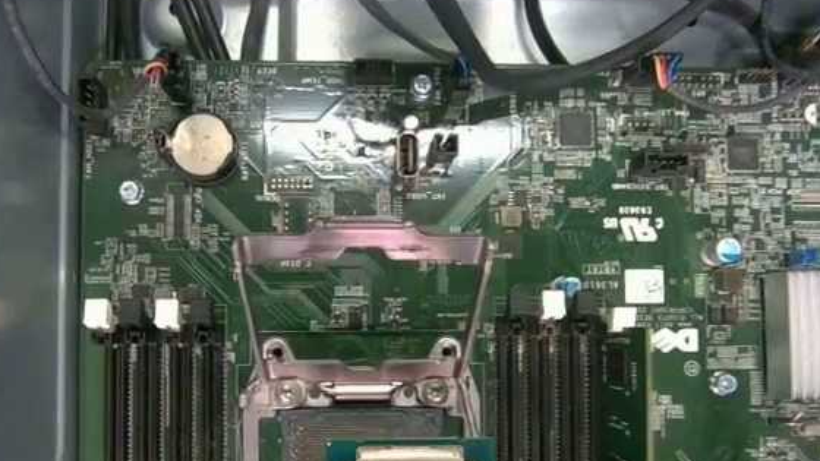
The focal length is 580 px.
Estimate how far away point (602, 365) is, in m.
0.186
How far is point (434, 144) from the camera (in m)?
0.187
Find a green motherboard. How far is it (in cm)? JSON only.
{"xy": [650, 210], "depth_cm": 19.7}
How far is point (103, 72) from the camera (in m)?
0.190
